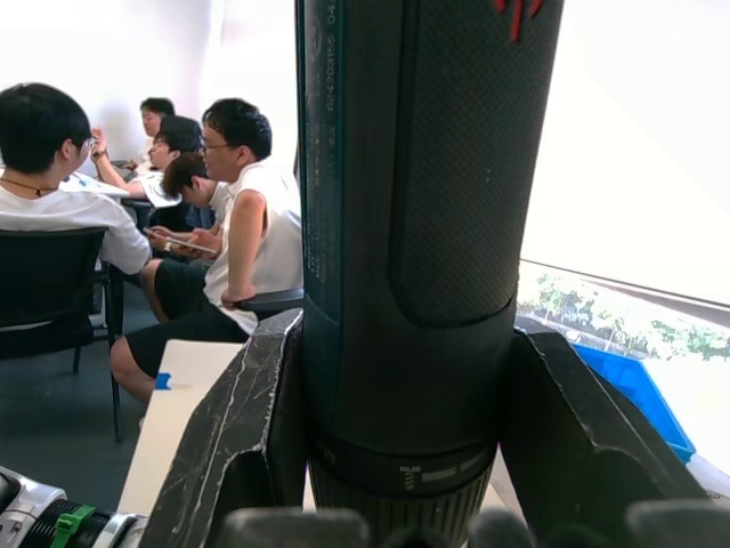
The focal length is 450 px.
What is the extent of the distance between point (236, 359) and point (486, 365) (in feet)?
0.132

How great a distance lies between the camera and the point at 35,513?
0.300m

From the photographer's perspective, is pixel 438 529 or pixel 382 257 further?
pixel 438 529

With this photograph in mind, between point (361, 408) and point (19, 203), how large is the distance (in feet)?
4.141

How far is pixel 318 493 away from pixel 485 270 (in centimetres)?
5.7

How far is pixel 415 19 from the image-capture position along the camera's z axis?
0.051m

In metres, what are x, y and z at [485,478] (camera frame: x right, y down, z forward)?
(0.023, 0.040, 0.085)

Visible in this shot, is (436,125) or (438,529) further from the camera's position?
(438,529)

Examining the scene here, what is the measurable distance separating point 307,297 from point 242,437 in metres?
0.024

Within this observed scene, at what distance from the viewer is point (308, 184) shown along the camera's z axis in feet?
0.211

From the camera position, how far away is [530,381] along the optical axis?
74mm

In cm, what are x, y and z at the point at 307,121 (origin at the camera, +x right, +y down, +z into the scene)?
(-0.8, -2.1, 6.3)

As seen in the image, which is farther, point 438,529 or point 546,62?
point 438,529

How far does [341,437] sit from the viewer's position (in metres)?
0.075

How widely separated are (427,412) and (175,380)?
0.608 meters

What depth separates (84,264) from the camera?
47.69 inches

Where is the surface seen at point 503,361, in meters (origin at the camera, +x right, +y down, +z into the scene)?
(0.023, 0.015, 0.075)

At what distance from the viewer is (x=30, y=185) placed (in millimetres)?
1062

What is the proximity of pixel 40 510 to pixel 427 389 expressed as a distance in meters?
0.358

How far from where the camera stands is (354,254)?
0.202 feet

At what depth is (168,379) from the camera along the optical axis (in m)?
0.603
